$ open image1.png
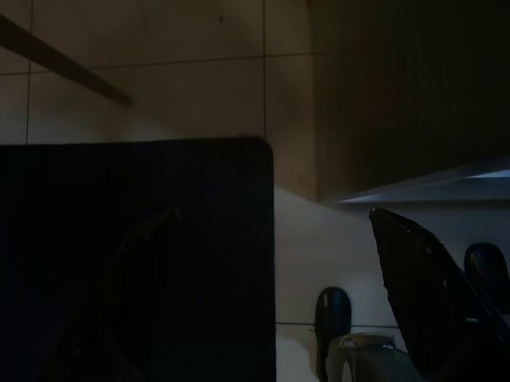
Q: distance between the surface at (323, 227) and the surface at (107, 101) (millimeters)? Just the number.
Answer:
582
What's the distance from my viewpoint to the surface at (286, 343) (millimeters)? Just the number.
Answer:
651
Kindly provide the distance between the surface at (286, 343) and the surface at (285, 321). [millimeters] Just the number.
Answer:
44
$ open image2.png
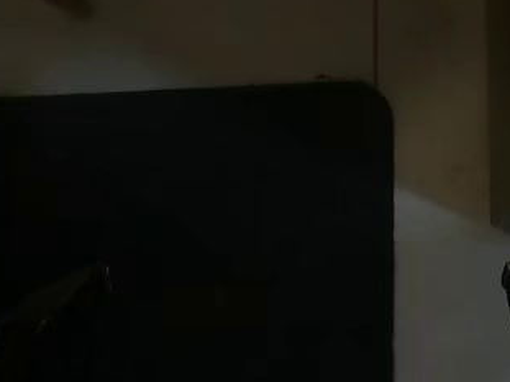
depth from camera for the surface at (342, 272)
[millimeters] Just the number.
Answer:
646
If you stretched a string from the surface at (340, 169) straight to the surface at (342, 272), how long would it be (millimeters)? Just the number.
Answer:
103
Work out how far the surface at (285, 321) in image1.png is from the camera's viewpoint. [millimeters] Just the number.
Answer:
653
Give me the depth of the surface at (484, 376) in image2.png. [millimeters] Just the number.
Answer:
611
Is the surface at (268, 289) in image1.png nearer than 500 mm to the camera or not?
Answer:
no
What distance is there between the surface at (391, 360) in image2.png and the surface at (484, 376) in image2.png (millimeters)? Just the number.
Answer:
90
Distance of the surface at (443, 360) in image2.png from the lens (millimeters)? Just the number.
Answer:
620
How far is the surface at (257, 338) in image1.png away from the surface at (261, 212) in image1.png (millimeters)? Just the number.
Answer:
261
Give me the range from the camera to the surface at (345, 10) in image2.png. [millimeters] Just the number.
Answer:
674
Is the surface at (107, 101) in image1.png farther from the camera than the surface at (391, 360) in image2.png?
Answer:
yes
